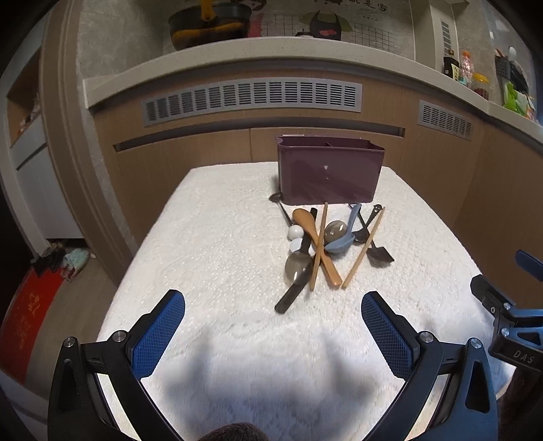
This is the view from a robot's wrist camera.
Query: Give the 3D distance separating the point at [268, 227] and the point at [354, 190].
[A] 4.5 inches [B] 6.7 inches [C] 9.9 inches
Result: [B] 6.7 inches
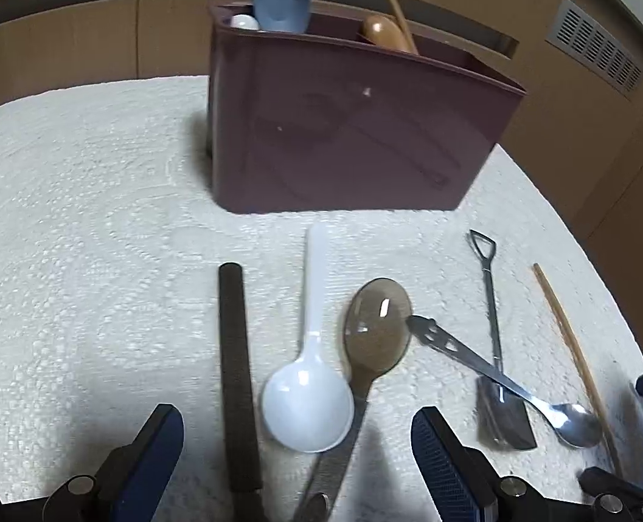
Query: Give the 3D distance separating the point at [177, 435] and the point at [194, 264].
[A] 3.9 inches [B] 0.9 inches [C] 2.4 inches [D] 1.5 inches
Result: [A] 3.9 inches
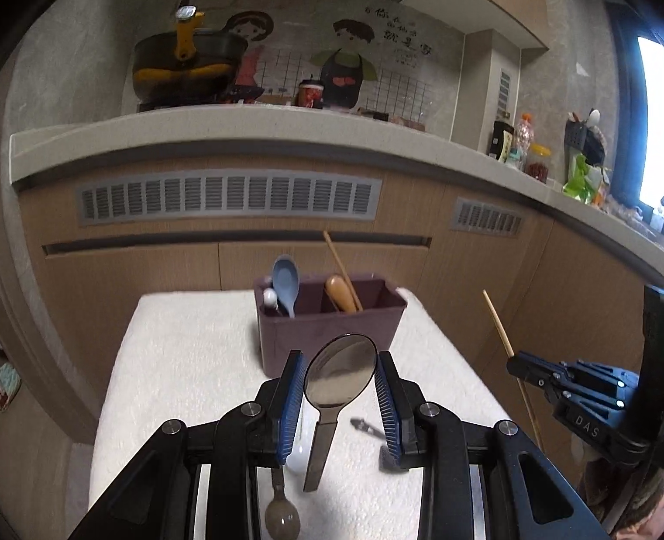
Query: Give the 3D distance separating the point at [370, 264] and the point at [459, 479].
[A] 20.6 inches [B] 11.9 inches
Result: [A] 20.6 inches
